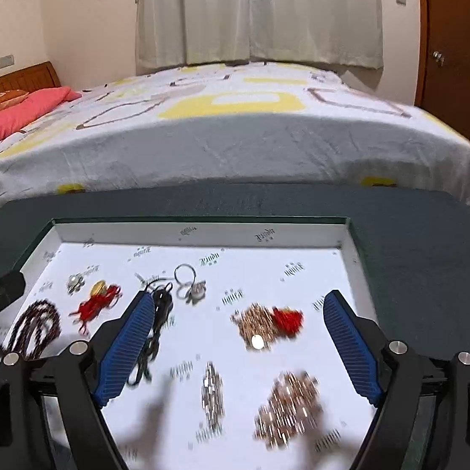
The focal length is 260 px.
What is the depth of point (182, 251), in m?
0.252
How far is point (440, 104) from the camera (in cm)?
143.2
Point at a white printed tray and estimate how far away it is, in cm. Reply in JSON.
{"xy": [268, 262], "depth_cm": 23.3}
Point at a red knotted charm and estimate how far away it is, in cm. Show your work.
Location: (287, 320)
Opposite edges: (273, 321), (302, 322)
Apparent size = √((302 - 273)² + (322 - 321)²) = 29 px
Physical size ≈ 2.0 cm
Distance = focal length × physical size / apparent size = 260 × 2.0 / 29 = 17.9 cm
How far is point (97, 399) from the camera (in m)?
0.053
